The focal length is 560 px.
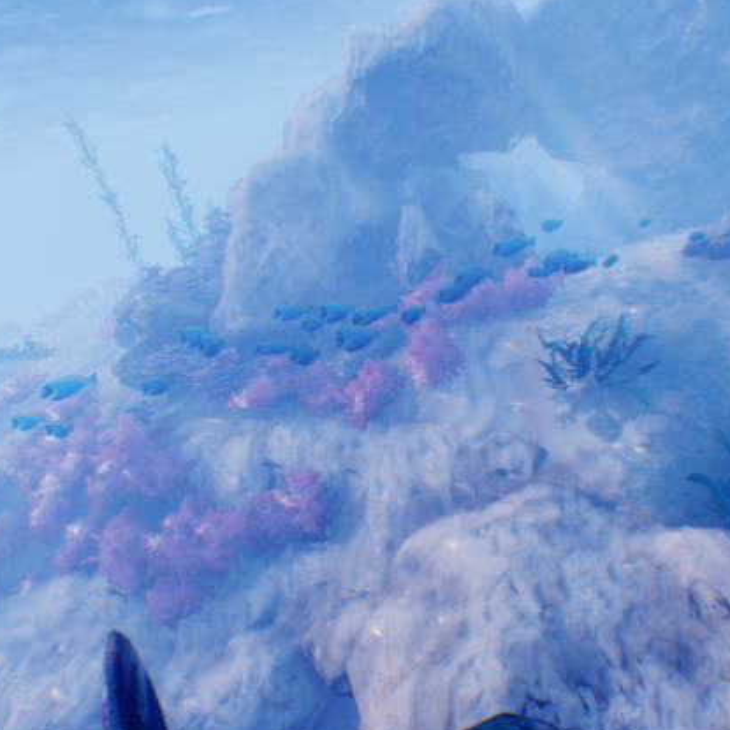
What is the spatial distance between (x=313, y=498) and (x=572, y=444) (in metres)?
4.68

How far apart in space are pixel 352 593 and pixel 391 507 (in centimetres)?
158

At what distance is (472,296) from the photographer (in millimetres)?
12050

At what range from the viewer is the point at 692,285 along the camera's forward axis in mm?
10689

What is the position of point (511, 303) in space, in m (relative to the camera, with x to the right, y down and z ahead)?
(3.24, -1.33, 12.51)

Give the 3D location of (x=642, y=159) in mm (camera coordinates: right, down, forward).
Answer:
(8543, -6267, 17509)

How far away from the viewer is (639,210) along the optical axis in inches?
728

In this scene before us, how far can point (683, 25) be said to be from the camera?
1520 cm

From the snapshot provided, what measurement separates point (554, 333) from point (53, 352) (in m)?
18.9

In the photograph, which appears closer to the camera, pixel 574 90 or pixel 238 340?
pixel 238 340

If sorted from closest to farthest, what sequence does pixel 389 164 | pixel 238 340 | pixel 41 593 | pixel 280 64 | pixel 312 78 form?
pixel 41 593
pixel 238 340
pixel 389 164
pixel 280 64
pixel 312 78

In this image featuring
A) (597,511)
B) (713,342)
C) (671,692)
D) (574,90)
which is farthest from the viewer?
(574,90)

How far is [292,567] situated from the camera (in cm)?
1009

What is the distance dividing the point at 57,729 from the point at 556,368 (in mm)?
9579

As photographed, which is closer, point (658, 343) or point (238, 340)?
point (658, 343)

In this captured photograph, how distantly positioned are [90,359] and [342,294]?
32.9ft

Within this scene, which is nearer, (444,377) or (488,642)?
(488,642)

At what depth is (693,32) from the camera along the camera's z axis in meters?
15.1

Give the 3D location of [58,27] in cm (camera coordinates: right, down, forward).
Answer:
(-1134, -1245, 2155)

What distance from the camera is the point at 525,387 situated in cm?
1009

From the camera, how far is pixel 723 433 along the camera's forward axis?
811cm

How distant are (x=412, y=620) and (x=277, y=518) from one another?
419cm

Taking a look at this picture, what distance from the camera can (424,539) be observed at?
27.3 feet
